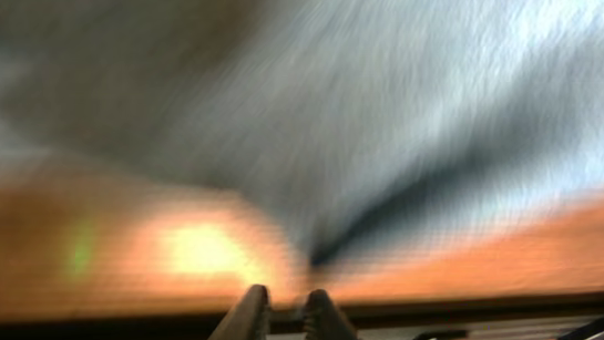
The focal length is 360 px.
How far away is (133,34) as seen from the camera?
0.285ft

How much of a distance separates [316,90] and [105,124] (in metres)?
0.063

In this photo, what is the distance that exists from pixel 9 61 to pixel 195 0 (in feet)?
0.161

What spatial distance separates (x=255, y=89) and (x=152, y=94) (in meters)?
0.029

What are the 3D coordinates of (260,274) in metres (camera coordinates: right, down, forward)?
(-0.021, 0.054, 0.183)

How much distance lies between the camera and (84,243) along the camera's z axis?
143 mm

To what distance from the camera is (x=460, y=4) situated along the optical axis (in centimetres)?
10.2

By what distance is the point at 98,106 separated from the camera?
0.099 m

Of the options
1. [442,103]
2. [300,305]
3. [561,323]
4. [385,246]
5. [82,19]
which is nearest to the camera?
[82,19]

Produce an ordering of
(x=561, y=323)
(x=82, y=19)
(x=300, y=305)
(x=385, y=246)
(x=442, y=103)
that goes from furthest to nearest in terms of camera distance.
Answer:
(x=561, y=323)
(x=300, y=305)
(x=385, y=246)
(x=442, y=103)
(x=82, y=19)

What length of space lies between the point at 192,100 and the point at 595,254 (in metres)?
0.275

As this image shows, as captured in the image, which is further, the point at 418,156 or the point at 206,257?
the point at 206,257

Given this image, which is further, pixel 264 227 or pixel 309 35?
pixel 264 227

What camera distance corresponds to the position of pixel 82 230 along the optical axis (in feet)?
0.452

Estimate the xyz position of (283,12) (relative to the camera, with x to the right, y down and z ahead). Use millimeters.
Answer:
(-5, -39, 90)

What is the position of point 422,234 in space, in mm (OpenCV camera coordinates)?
(62, 33, 186)

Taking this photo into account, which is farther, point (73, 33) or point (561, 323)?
point (561, 323)

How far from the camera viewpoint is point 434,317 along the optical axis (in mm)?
267

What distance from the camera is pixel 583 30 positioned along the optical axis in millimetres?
114

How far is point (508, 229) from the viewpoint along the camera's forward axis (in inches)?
7.81

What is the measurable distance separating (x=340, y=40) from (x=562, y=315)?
328 mm

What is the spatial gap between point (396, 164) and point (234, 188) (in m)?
0.064

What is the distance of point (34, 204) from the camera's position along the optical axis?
0.404 ft
